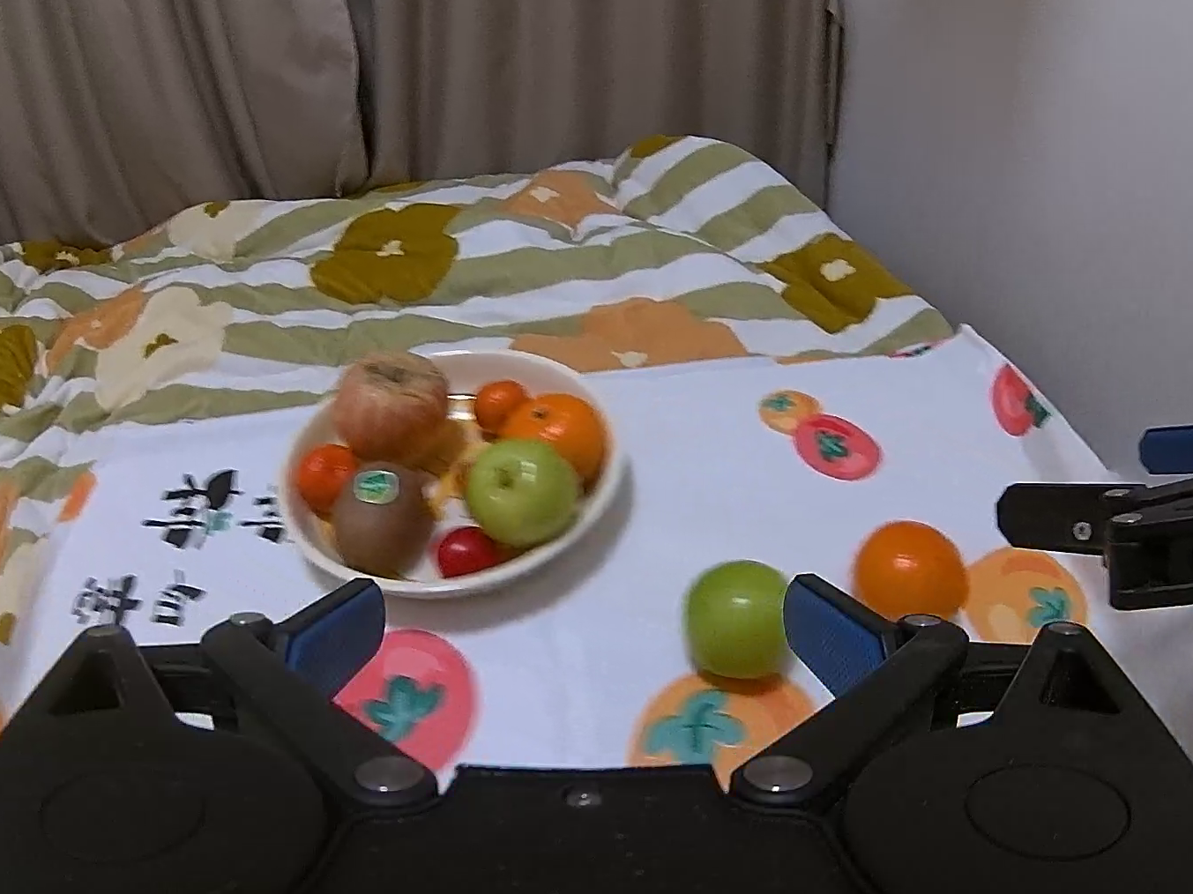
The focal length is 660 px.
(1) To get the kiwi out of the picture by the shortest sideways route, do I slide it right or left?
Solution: Left.
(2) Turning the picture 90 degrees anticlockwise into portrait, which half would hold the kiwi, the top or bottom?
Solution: Bottom.
